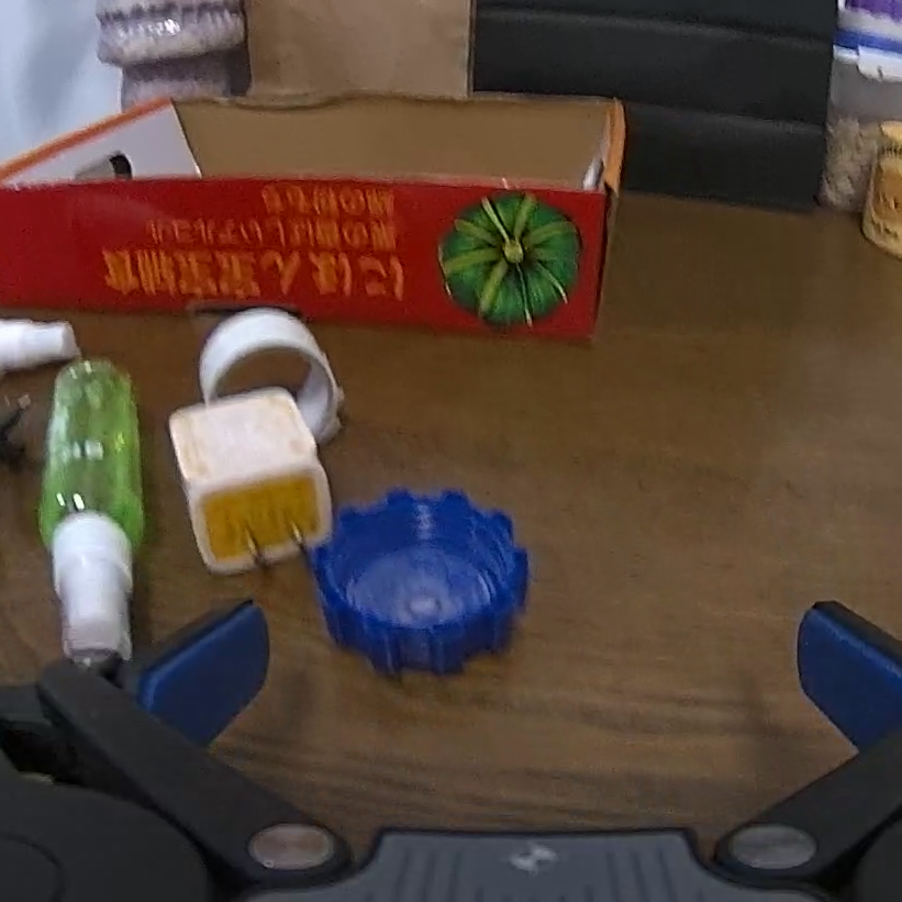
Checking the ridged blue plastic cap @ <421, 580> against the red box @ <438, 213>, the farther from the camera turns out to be the red box.
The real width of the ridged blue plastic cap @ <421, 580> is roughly 0.052 m.
